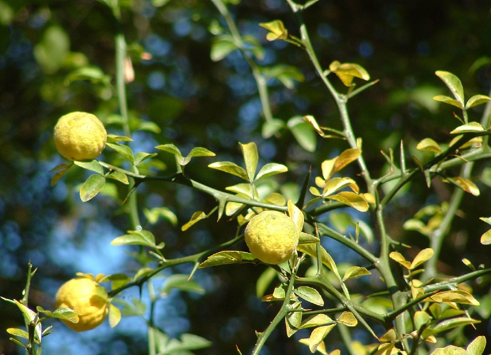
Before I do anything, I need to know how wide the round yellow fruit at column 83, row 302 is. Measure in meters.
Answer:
0.044 meters
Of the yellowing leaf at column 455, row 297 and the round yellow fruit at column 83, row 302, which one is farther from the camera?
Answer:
the round yellow fruit
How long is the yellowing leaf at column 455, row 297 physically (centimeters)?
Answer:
3.4 centimeters
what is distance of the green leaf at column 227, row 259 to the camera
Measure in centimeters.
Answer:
50.9 centimeters
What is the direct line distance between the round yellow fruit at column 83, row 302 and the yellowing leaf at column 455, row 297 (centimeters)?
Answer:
29.6 centimeters
